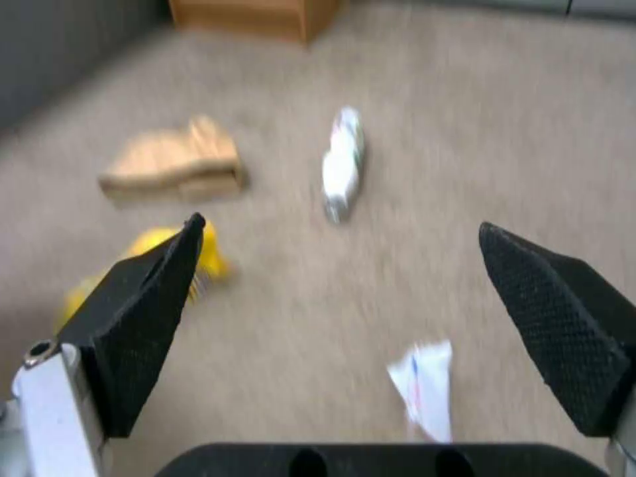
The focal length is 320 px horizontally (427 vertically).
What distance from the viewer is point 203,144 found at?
493 mm

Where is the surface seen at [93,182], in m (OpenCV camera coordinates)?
(-0.361, -0.068, 0.518)

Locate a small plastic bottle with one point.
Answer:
(342, 165)

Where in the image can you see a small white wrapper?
[424, 388]

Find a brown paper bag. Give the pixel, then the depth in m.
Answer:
(175,165), 0.473 m

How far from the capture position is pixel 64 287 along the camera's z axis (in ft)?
1.32

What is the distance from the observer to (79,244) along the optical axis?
1.453 ft

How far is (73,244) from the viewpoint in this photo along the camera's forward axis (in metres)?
0.44

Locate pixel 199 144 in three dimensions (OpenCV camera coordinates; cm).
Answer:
(-18.0, -10.8, 49.2)

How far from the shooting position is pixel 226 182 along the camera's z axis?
484 millimetres

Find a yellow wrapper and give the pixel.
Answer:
(211,254)

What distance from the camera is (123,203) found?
1.592 feet

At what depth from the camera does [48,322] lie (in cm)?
37.9

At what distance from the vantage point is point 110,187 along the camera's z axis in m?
0.49
